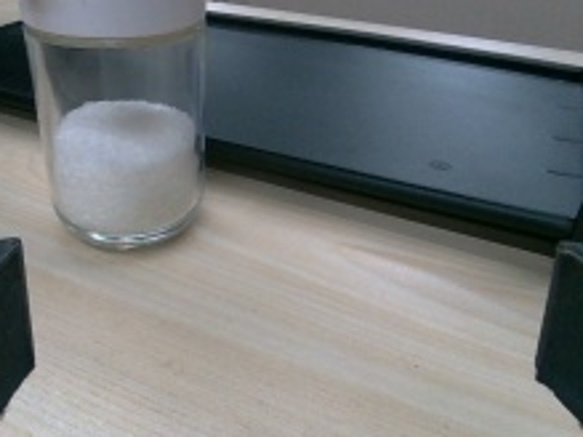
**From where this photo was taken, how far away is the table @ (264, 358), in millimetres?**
~175 mm.

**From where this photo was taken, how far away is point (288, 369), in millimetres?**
~173 mm.

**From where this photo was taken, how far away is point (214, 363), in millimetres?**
~171 mm.

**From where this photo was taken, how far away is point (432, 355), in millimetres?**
~183 mm.

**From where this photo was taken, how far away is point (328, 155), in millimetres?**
~270 mm.

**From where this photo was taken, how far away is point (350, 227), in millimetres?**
~239 mm.

